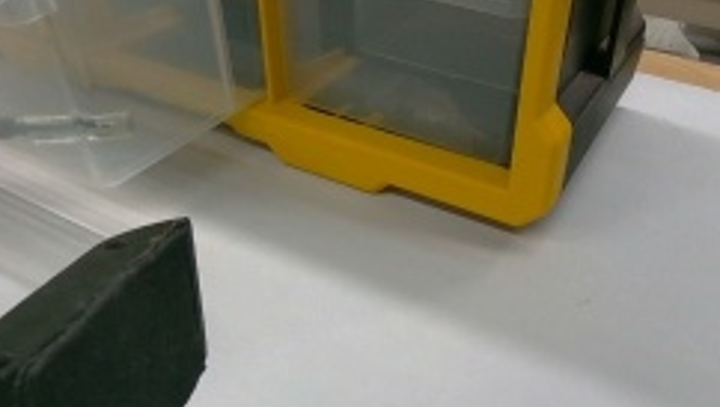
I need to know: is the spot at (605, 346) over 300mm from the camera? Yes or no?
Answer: no
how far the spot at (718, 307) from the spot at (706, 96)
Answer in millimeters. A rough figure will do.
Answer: approx 182mm
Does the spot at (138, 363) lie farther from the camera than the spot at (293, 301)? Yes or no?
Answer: no
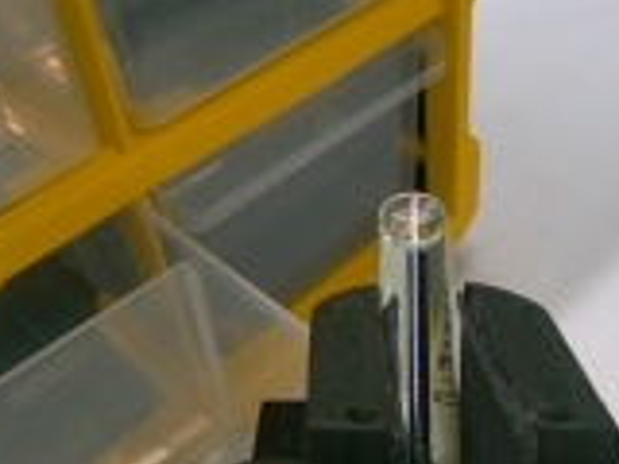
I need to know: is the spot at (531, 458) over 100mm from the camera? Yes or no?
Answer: no
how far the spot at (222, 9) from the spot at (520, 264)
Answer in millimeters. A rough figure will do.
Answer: approx 176mm
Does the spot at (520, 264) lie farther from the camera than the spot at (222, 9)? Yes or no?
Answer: yes
